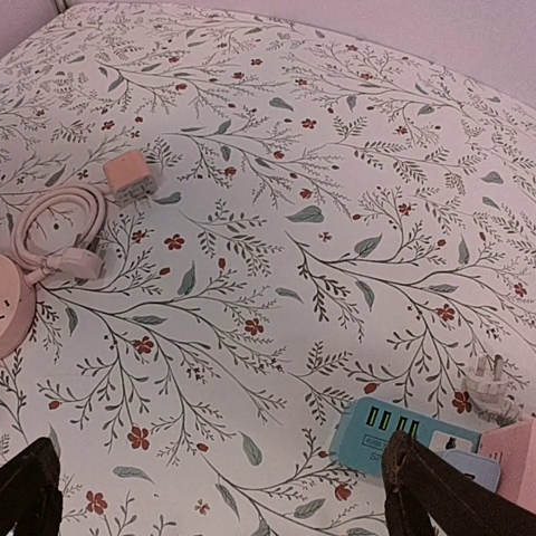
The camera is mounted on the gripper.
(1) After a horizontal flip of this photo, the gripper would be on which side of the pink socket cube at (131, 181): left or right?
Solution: Left
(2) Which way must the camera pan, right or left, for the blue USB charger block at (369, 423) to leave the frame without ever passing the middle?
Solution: Left
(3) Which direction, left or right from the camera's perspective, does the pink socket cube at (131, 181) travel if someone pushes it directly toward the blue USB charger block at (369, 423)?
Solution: Right
